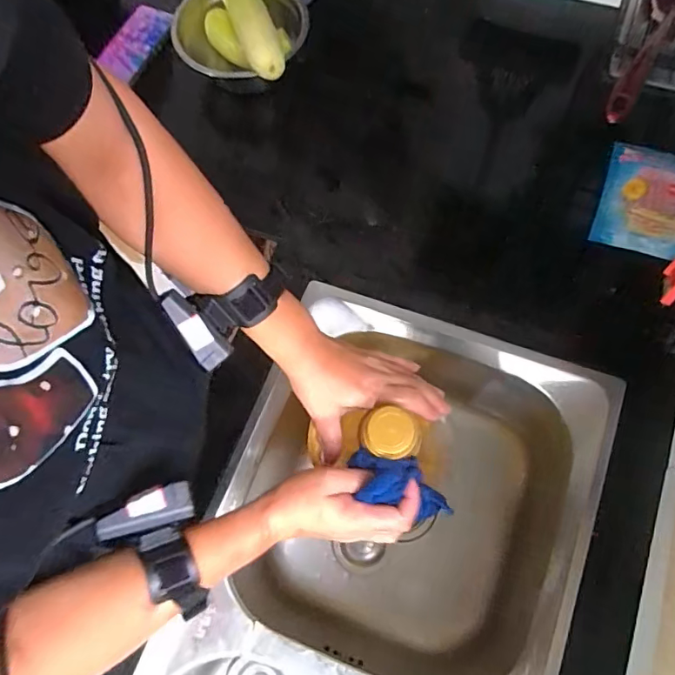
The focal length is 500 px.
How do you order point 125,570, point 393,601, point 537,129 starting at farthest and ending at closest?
point 537,129
point 393,601
point 125,570

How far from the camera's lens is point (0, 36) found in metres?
0.270

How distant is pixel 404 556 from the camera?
68.7 cm

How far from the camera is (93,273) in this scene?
0.348 metres

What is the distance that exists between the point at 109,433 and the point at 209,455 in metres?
0.203

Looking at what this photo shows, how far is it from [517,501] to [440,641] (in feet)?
0.684

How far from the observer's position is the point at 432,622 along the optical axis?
61.3 cm

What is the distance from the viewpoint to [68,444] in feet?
0.986

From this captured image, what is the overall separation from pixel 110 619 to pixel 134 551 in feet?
0.158

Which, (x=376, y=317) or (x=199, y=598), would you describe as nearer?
(x=199, y=598)

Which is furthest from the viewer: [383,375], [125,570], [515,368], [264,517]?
[515,368]

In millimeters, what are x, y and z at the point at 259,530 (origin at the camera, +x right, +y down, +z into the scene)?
(-62, 158, 398)

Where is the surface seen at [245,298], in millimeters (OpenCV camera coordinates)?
(-71, -29, 406)

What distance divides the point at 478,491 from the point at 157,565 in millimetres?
483

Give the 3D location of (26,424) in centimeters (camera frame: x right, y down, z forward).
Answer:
(-15.6, 4.6, 26.0)

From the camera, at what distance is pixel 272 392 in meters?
0.589

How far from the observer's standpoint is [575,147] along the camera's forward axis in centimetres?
75.4

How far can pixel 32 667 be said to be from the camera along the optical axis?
308mm

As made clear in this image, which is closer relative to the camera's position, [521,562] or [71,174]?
[71,174]

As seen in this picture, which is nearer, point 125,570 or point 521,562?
point 125,570

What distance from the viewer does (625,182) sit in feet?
2.104

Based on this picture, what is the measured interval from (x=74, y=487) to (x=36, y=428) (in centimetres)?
7.1

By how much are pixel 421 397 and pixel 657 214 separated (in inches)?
16.45
